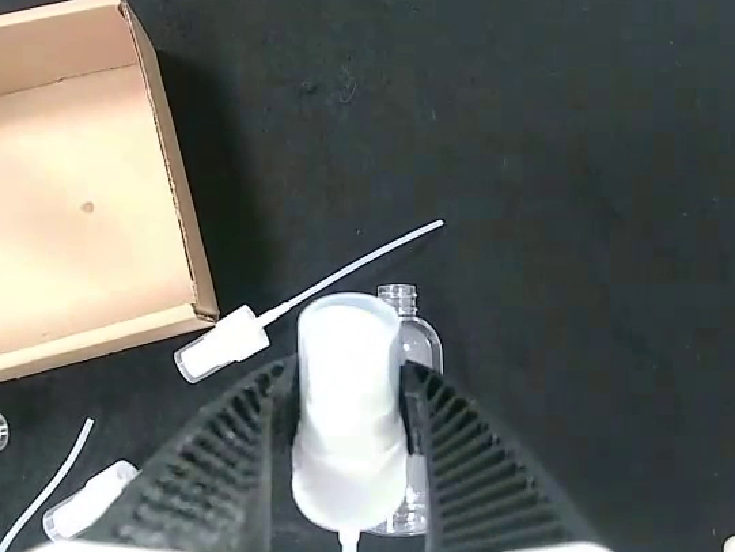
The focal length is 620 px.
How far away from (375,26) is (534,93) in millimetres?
89

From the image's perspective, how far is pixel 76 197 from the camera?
31.1cm

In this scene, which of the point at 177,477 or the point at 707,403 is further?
the point at 707,403

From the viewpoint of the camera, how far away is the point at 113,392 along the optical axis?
30.8 centimetres

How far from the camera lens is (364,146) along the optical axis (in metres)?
0.32

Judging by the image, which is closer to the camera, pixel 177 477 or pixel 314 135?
pixel 177 477

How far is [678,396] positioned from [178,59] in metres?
0.30

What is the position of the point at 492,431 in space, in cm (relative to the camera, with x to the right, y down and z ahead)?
(2.2, 2.7, 10.7)

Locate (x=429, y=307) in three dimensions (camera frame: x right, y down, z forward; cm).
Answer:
(3.2, 1.6, 31.0)

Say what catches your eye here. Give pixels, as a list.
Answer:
- open bottle [401, 301]

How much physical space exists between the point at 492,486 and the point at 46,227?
11.24 inches

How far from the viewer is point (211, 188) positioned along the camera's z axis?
1.031 feet

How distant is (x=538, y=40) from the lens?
319mm

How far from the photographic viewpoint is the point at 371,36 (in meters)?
0.32

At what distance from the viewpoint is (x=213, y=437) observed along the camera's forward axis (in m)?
0.10

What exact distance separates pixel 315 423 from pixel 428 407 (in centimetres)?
2.4

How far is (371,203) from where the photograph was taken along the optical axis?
314mm
